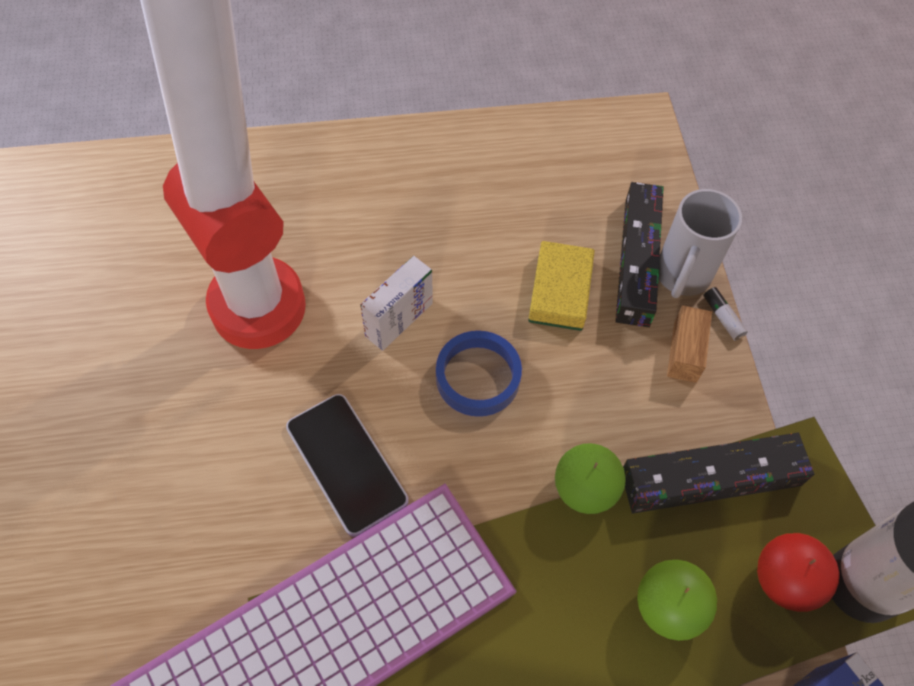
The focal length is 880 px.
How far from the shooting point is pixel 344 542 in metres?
0.888

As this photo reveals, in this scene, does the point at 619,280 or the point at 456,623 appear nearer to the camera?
the point at 456,623

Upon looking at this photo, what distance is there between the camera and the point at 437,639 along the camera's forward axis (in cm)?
83.1

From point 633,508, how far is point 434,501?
0.203m

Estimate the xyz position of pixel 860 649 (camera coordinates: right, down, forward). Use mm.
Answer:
(720, 546, 1566)

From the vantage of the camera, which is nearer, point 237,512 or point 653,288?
point 237,512

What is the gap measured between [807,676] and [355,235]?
0.677m

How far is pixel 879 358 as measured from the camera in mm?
1843

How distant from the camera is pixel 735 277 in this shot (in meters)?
1.933

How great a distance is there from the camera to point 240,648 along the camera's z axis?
0.821 m

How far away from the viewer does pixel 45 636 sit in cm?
84.1

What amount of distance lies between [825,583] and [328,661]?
0.467 m

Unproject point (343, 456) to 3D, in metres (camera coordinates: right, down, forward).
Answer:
(-0.120, 0.119, 0.923)

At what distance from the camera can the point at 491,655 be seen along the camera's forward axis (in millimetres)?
838

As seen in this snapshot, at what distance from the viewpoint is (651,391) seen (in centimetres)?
97.3

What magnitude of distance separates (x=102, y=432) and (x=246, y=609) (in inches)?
10.18

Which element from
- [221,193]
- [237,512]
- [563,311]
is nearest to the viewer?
[221,193]
